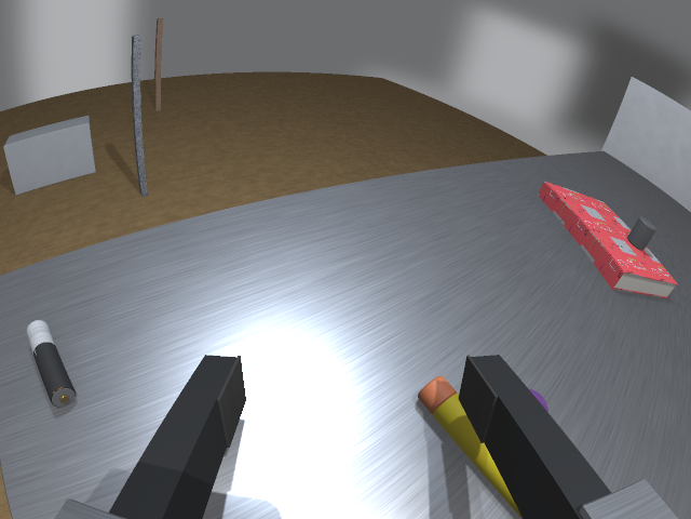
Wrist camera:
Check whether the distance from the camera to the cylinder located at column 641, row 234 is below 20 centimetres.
no
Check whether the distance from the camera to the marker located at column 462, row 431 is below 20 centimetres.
yes
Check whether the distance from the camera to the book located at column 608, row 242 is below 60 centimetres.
yes
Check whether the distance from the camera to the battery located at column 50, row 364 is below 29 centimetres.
yes
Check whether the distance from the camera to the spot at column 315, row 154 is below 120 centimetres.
no
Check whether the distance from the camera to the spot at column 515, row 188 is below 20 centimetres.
no
